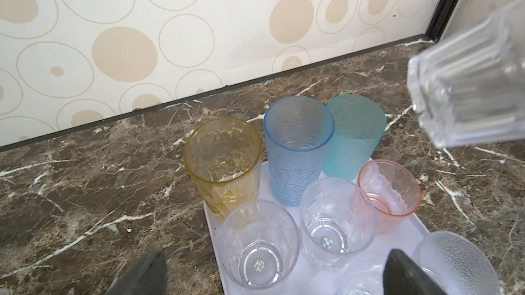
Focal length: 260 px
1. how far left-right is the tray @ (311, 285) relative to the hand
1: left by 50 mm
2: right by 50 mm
2: right by 50 mm
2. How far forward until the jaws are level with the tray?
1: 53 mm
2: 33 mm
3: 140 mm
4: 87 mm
3: 140 mm
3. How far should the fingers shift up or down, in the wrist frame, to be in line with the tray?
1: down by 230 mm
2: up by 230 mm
1: down by 230 mm
